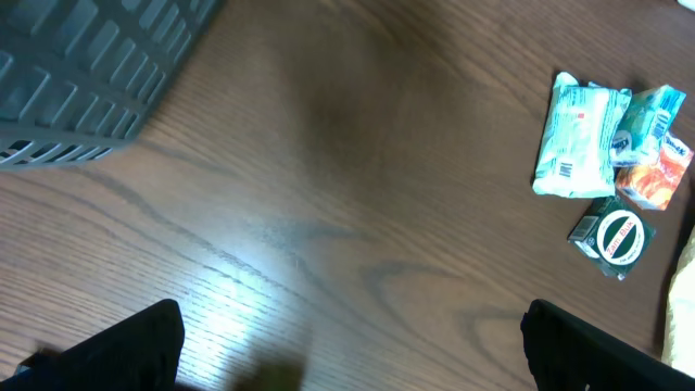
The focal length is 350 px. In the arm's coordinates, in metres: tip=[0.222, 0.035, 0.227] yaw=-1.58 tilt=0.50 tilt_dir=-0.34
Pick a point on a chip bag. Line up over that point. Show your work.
Chip bag: at (576, 175)
Going straight down, the gripper lands at: (304, 234)
Gap right in the image ≈ 0.262 m
Gap up in the image ≈ 0.060 m
Image right, in the arm's axes = (cos(yaw), sin(yaw)) = (cos(-1.58), sin(-1.58)) = (-0.009, -1.000)
Image up, in the arm's axes = (-sin(yaw), cos(yaw)) = (1.000, -0.009)
Move = gap right * image right + gap up * image up = 0.262 * (-0.009, -1.000) + 0.060 * (1.000, -0.009) = (0.058, -0.263) m
Goal = tip + move = (0.222, 0.035) + (0.058, -0.263) = (0.280, -0.228) m
Distance to move = sqrt(0.058^2 + (-0.263)^2) = 0.269 m
Lined up to begin with (within 0.02 m)? 0.269 >= 0.02, so no
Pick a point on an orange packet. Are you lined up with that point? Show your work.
Orange packet: at (647, 183)
Going straight down, the gripper lands at: (304, 234)
Gap right in the image ≈ 0.344 m
Gap up in the image ≈ 0.054 m
Image right, in the arm's axes = (cos(yaw), sin(yaw)) = (cos(-1.58), sin(-1.58)) = (-0.009, -1.000)
Image up, in the arm's axes = (-sin(yaw), cos(yaw)) = (1.000, -0.009)
Move = gap right * image right + gap up * image up = 0.344 * (-0.009, -1.000) + 0.054 * (1.000, -0.009) = (0.051, -0.344) m
Goal = tip + move = (0.222, 0.035) + (0.051, -0.344) = (0.273, -0.309) m
Distance to move = sqrt(0.051^2 + (-0.344)^2) = 0.348 m
Lined up (within 0.02 m)? 0.348 >= 0.02, so no
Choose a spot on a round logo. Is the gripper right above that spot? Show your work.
Round logo: at (621, 229)
Going straight down, the gripper lands at: (304, 234)
Gap right in the image ≈ 0.320 m
Gap up in the image ≈ 0.006 m
Image right, in the arm's axes = (cos(yaw), sin(yaw)) = (cos(-1.58), sin(-1.58)) = (-0.009, -1.000)
Image up, in the arm's axes = (-sin(yaw), cos(yaw)) = (1.000, -0.009)
Move = gap right * image right + gap up * image up = 0.320 * (-0.009, -1.000) + 0.006 * (1.000, -0.009) = (0.003, -0.320) m
Goal = tip + move = (0.222, 0.035) + (0.003, -0.320) = (0.225, -0.285) m
Distance to move = sqrt(0.003^2 + (-0.320)^2) = 0.320 m
Lined up (within 0.02 m)? 0.320 >= 0.02, so no
